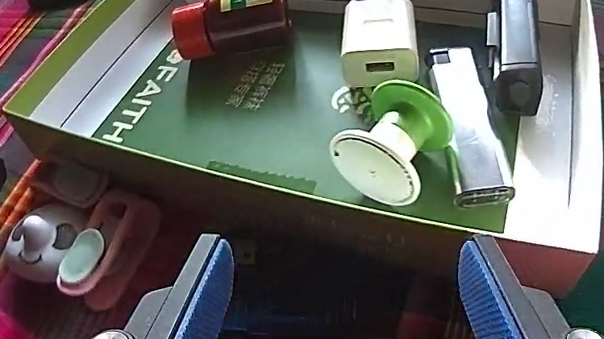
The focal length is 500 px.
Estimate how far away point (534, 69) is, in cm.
17.6
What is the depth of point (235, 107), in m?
0.221
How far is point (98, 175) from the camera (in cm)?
18.1
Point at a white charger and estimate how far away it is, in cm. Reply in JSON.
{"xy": [378, 39], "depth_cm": 20.8}
